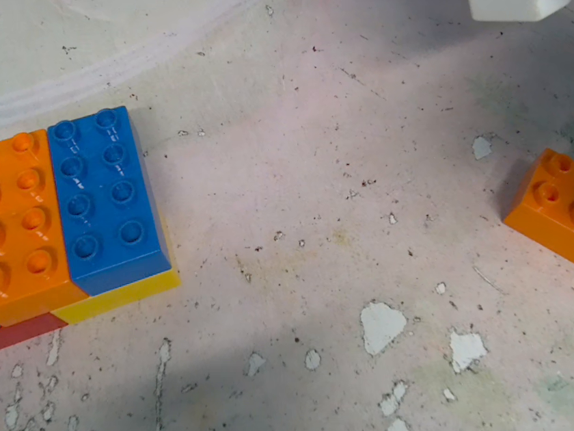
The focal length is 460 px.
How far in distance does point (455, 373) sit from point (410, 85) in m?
0.134

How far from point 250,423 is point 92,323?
0.076 meters

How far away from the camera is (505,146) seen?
224 mm

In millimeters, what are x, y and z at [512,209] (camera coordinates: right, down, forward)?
(104, -3, 211)

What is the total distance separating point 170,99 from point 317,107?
7.5 centimetres

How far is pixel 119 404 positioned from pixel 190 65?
156 millimetres

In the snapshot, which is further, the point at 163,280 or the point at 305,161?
the point at 305,161

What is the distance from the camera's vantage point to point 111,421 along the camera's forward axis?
0.586ft

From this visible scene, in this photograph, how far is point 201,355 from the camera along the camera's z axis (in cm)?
18.7

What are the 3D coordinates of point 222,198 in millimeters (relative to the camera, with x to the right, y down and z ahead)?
(-30, -7, 214)

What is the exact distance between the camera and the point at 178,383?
0.184 metres

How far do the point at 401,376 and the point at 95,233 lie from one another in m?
0.127

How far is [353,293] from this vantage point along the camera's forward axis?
196 mm

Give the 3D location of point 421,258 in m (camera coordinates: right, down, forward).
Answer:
(0.059, 0.018, 0.202)

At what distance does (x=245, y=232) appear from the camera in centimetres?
20.7

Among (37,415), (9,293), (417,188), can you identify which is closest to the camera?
(9,293)

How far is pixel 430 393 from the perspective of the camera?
0.594 ft

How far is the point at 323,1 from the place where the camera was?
0.858 ft

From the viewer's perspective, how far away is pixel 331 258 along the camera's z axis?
202mm

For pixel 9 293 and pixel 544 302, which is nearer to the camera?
pixel 9 293

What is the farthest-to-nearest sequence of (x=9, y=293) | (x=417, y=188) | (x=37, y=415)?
(x=417, y=188)
(x=37, y=415)
(x=9, y=293)

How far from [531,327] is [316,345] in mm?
90
